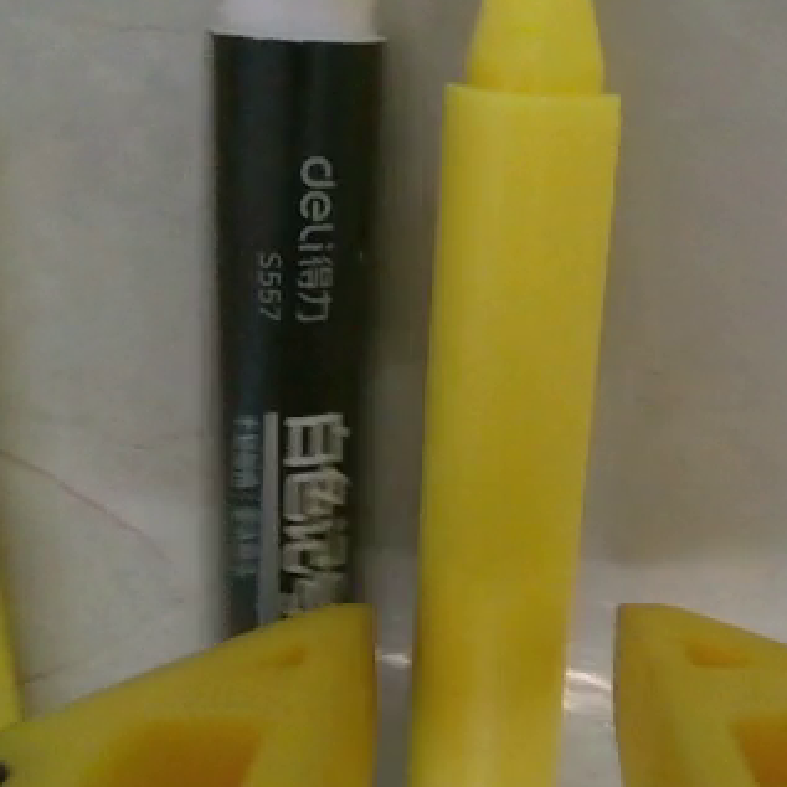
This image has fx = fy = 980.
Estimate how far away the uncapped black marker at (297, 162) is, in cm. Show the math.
Physical size ≈ 1.4 cm
Opposite edges: (214, 162), (381, 162)
Apparent size = 381 - 214 = 167 px
Depth = focal length * physical size / apparent size = 980 * 1.4 / 167 = 8.2 cm
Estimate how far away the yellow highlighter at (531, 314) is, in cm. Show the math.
Physical size ≈ 1.4 cm
Opposite edges: (433, 308), (602, 319)
Apparent size = sqrt((602 - 433)^2 + (319 - 308)^2) = 169 px
Depth = focal length * physical size / apparent size = 980 * 1.4 / 169 = 8.1 cm
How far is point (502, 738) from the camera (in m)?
0.085
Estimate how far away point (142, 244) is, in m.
0.096
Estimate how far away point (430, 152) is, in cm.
9.1
